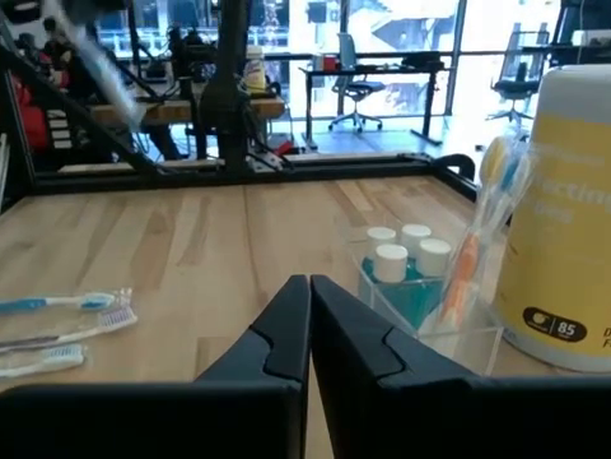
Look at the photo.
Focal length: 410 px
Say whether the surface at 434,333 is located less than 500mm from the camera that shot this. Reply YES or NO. YES
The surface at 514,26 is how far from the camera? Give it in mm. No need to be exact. approximately 4472mm
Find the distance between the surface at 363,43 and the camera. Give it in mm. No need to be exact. approximately 4432mm
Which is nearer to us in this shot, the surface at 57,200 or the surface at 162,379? the surface at 162,379
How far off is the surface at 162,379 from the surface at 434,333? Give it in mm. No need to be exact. approximately 201mm
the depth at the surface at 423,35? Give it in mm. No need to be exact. approximately 4461mm
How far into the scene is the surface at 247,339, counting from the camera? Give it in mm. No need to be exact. approximately 70mm
